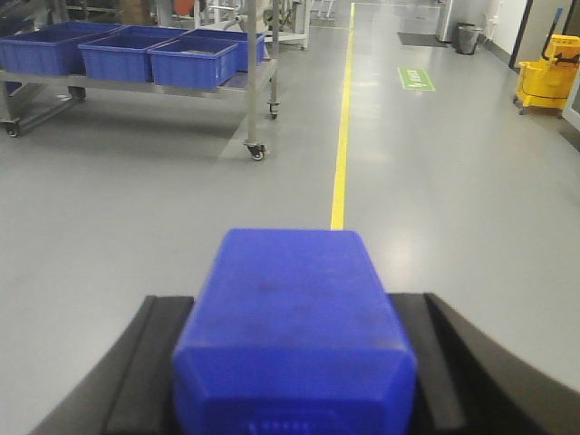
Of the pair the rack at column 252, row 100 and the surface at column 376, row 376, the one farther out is the rack at column 252, row 100.
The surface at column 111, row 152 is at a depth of 8.4 feet.
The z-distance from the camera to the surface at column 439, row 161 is 8.5 feet.
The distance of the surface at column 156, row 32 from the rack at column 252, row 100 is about 3.0 feet.
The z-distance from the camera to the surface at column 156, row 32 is 9.1 feet.
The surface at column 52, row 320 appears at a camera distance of 4.8 feet.
